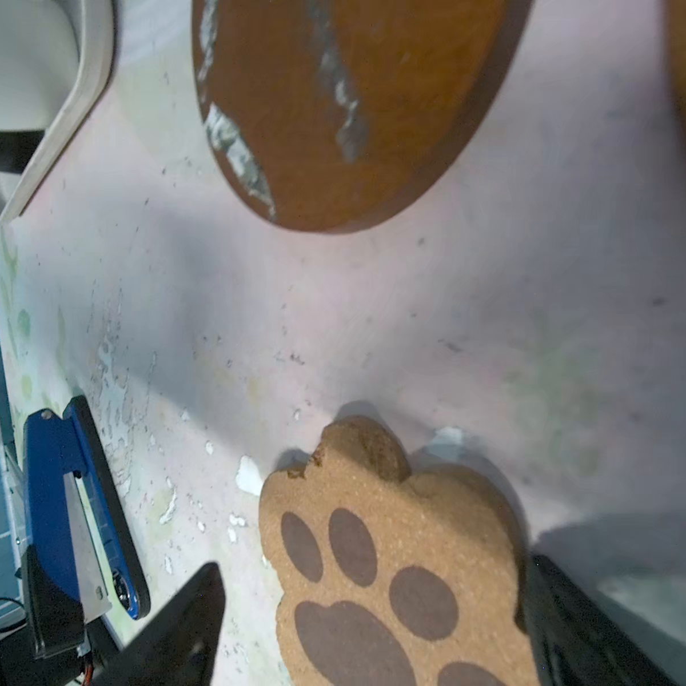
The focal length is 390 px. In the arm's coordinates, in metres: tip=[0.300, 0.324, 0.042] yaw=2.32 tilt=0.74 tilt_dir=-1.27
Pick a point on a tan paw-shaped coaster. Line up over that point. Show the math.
Tan paw-shaped coaster: pixel (392, 551)
Spot straight below the gripper: (406, 542)
Error right in the picture ≈ -0.005 m
Error up in the picture ≈ -0.005 m
Picture right, in the arm's axes = (cos(yaw), sin(yaw)) = (cos(2.32), sin(2.32)) = (-0.681, 0.732)
Picture up, in the arm's axes = (-sin(yaw), cos(yaw)) = (-0.732, -0.681)
Move = error right × picture right + error up × picture up = -0.005 × (-0.681, 0.732) + (-0.005) × (-0.732, -0.681) = (0.007, 0.000) m
Target = tip + move = (0.300, 0.324) + (0.007, 0.000) = (0.307, 0.324) m
Distance to move = √(0.007² + 0.000²) = 0.007 m
Lined up already (within 0.02 m)? 0.007 < 0.02, so yes
